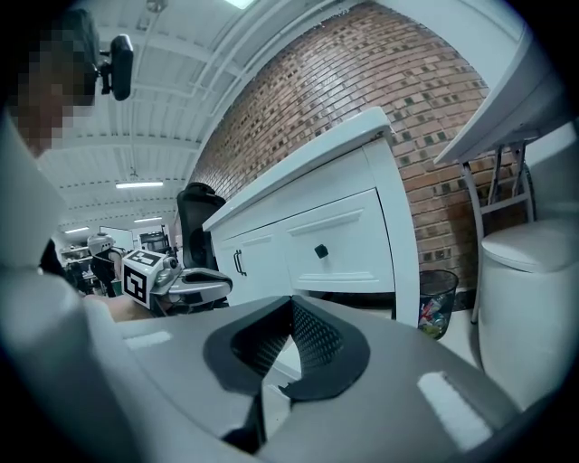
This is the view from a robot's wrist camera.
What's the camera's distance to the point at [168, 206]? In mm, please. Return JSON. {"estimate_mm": 3538}
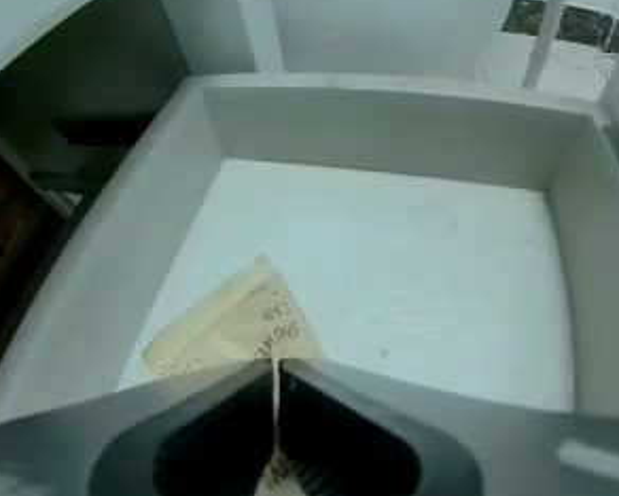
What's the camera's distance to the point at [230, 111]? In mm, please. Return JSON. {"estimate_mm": 166}
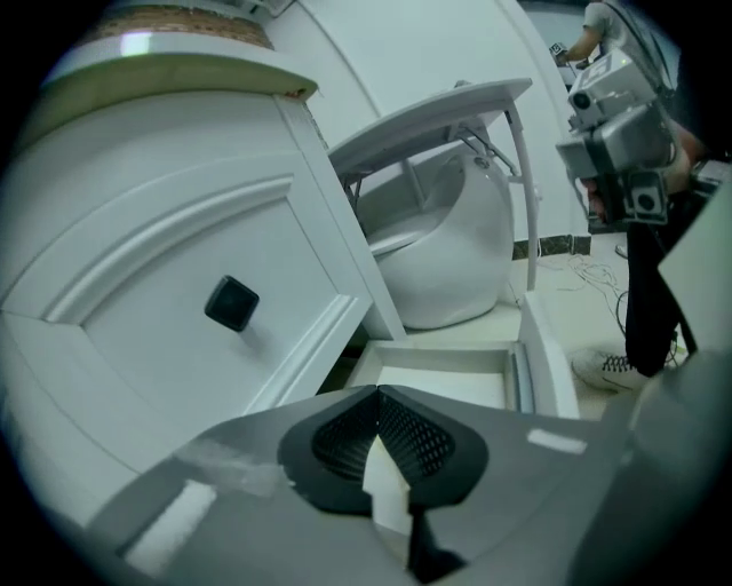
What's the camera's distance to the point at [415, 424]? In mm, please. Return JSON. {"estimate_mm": 68}
